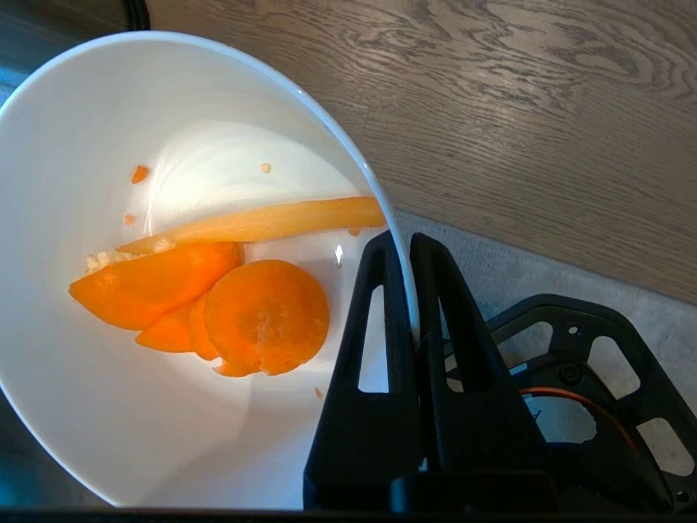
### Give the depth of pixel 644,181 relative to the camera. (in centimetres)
Around 68.1 centimetres.

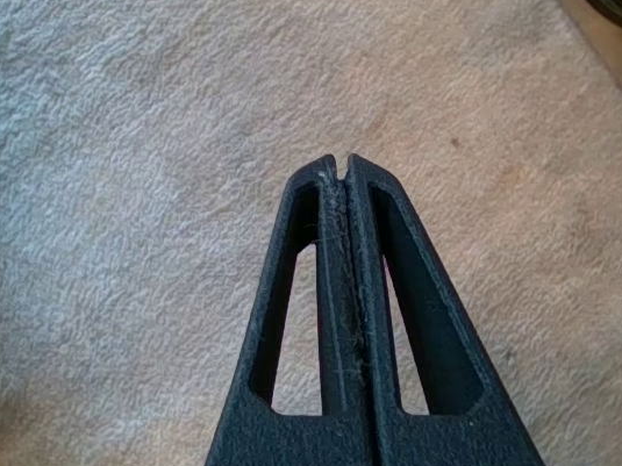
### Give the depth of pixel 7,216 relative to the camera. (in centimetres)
Around 65.0 centimetres.

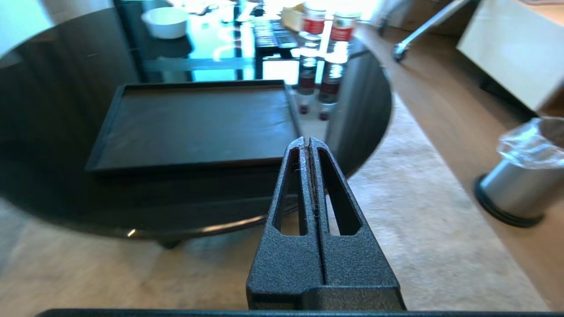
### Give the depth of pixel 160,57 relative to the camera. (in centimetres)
Around 72.2 centimetres.

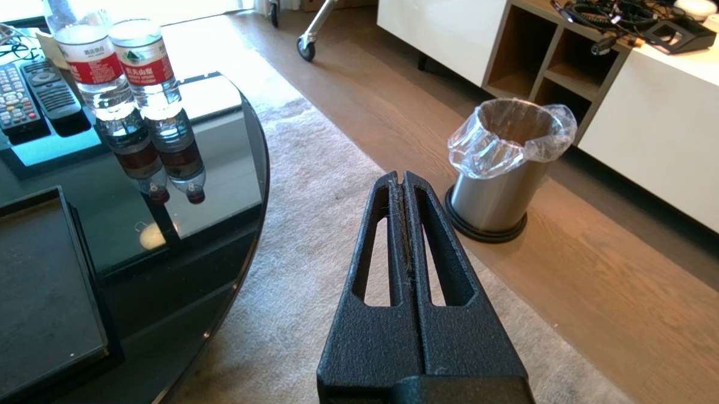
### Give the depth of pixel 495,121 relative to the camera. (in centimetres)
Around 97.4 centimetres.

